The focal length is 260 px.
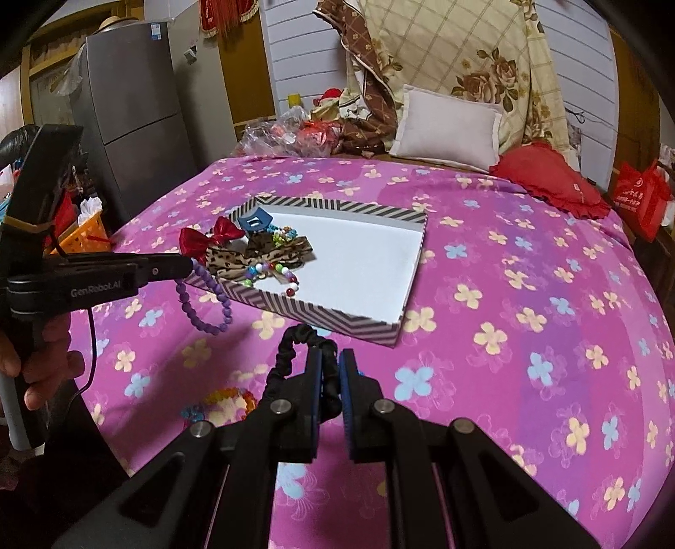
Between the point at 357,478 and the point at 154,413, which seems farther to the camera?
the point at 154,413

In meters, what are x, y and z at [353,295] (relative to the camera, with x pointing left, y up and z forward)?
(-0.033, -0.008, 0.302)

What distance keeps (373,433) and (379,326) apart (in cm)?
16.7

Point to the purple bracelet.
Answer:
(207, 306)

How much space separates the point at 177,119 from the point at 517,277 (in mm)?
1703

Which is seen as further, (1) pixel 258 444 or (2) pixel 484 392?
(2) pixel 484 392

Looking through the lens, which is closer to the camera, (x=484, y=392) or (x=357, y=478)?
(x=357, y=478)

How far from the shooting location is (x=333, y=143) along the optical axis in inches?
35.51

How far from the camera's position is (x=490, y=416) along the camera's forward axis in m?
0.174

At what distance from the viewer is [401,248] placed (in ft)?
1.180

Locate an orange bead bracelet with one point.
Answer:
[228, 399]

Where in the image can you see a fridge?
(131, 118)

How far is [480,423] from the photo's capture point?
6.76 inches

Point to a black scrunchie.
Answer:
(289, 353)

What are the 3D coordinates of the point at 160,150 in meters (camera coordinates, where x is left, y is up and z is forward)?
(0.934, 0.778, 1.082)

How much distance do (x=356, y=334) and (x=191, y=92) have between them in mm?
2002

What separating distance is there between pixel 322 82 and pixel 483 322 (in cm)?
128.4

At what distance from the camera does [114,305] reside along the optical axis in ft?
1.146

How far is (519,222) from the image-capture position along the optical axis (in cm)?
39.6

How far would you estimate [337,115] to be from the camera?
0.927 meters

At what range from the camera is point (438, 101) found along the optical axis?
2.465 feet
